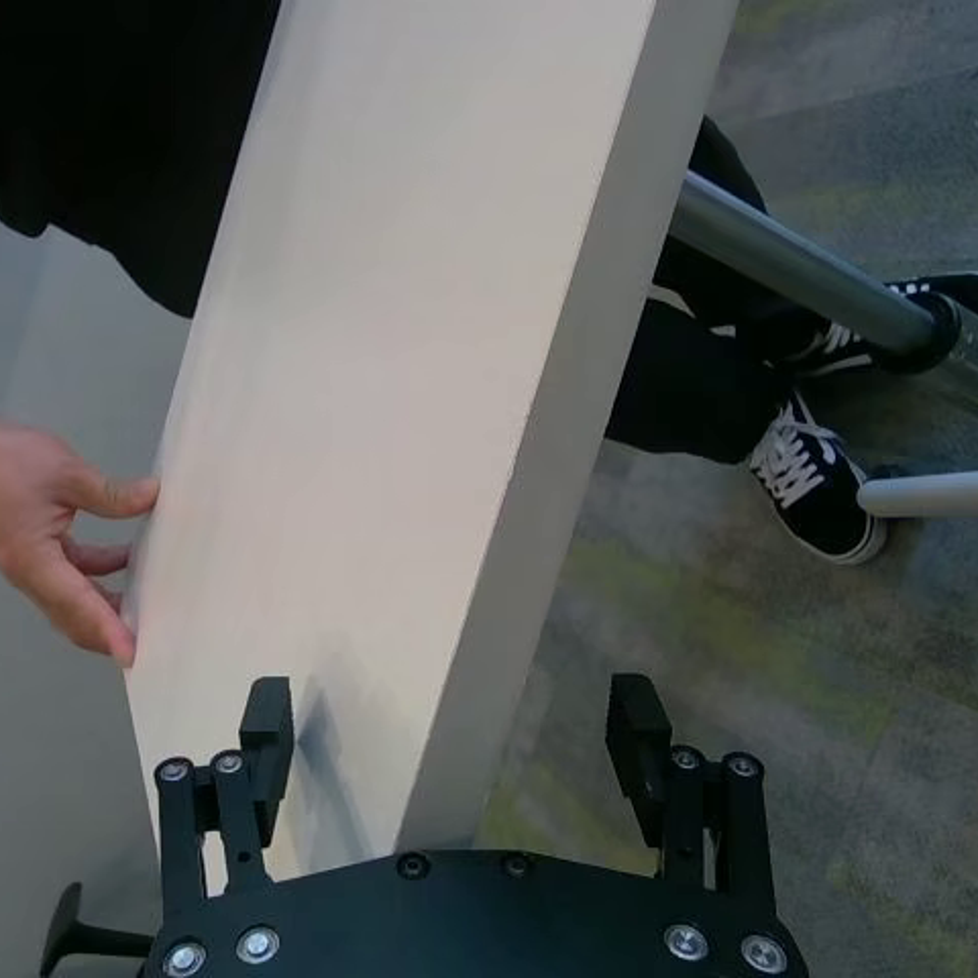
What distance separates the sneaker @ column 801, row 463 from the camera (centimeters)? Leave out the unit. 90.4
